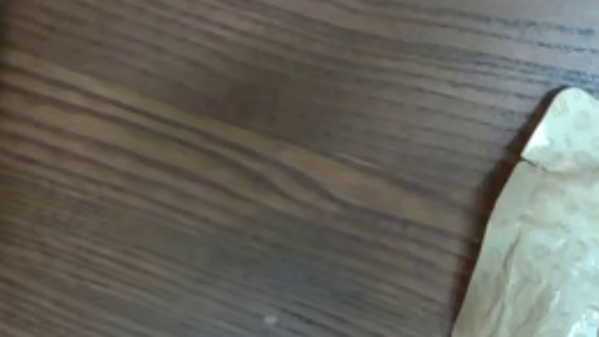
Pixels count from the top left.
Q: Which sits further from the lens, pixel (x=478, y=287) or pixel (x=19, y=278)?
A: pixel (x=19, y=278)
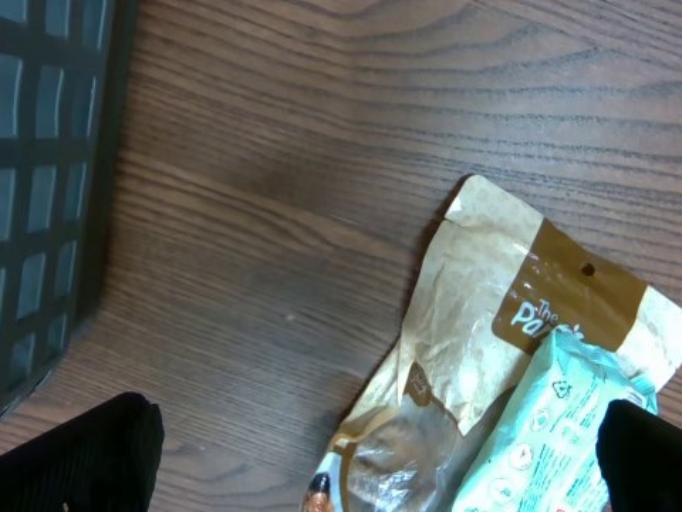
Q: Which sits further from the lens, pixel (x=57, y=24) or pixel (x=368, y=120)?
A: pixel (x=368, y=120)
